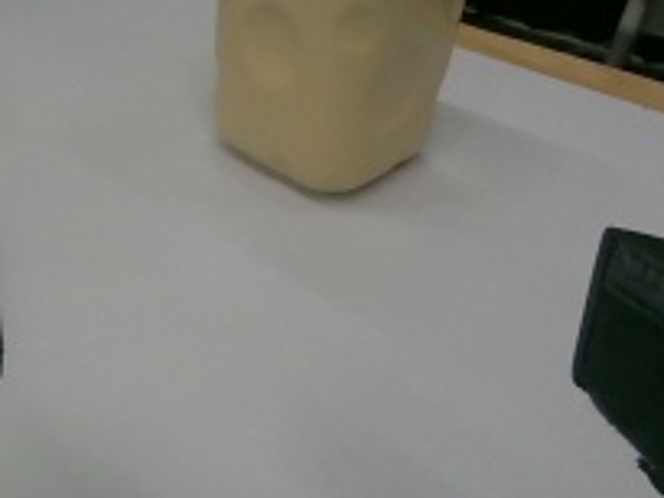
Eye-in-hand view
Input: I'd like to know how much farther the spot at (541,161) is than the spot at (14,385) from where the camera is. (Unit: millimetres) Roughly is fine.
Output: 151 millimetres.
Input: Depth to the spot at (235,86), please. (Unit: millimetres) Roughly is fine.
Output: 299 millimetres.
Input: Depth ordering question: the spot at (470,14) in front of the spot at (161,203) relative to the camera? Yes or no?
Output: No.
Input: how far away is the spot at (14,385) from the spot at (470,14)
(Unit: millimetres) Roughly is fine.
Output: 2314 millimetres.
